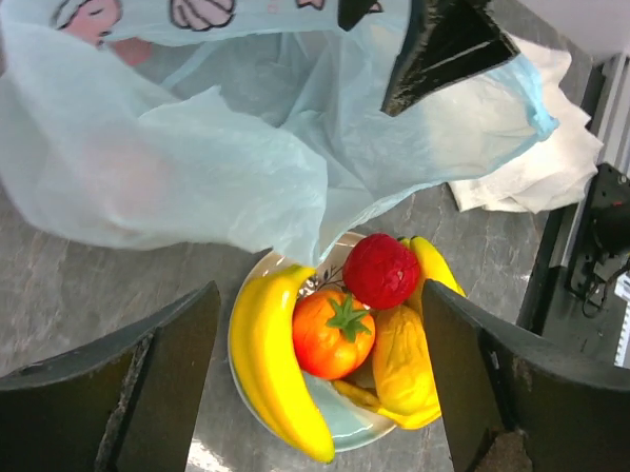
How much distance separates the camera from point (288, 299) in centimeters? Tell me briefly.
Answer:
33.2 cm, roughly.
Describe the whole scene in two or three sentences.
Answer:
A bowl of fruit and vegetable-like items, including a yellow banana shape, an orange-red tomato and a dark red round item, sits on a grey surface between two dark gripper fingers. A crumpled pale blue plastic bag with printed designs spreads across the upper part of the view. A white cloth or paper lies near the upper right, beside a dark edge with some cables beyond it.
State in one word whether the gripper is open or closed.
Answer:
Open
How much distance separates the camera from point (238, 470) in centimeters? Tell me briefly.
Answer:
About 36.1 cm from the camera.
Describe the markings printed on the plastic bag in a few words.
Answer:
pink shapes with dark outlines
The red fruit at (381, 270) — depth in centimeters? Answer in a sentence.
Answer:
It's 35.1 cm away.
